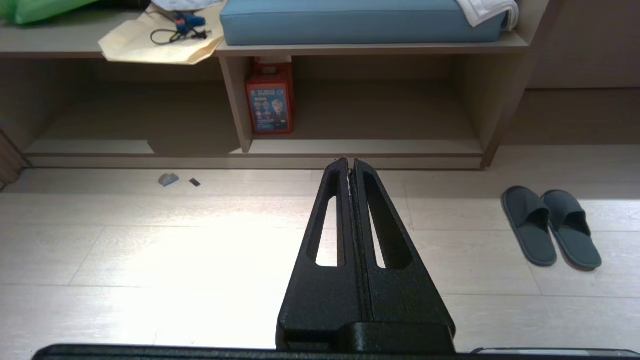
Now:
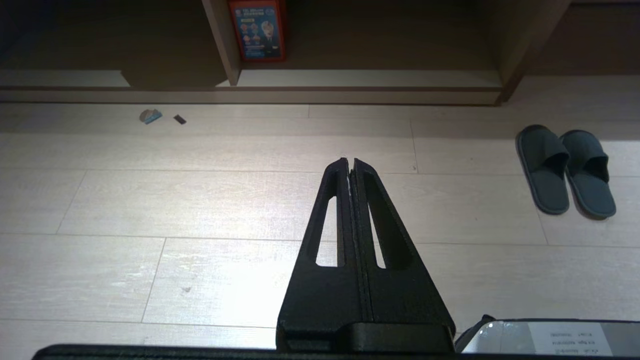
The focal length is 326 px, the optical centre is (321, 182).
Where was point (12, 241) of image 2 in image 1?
[26, 291]
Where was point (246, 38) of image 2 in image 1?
[258, 113]
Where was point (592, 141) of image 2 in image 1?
[569, 198]
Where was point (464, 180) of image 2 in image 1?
[456, 235]
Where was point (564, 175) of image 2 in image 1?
[548, 229]
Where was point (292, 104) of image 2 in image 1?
[297, 170]
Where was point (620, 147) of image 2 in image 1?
[597, 205]
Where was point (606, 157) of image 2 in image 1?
[583, 212]
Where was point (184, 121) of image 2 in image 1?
[198, 183]
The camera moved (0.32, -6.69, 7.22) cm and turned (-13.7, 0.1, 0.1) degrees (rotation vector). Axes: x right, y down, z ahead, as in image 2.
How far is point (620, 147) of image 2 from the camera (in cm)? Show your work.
Match in image 1: (597, 205)
Lens distortion: small
Corrected for the turn = (597, 205) rotated by (13.7, -0.1, -0.1) degrees = (599, 126)
Parallax in x = 599 - 620 = -21 px
Pixels from centre = 599 - 321 = 278 px
Depth = (focal length * move right - pixels from centre * move ahead) / parallax = (326 * 0.32 - 278 * 7.22) / (-21) = (104.32 - 2007.16) / (-21) = -1902.84 / (-21) = 90.6 cm
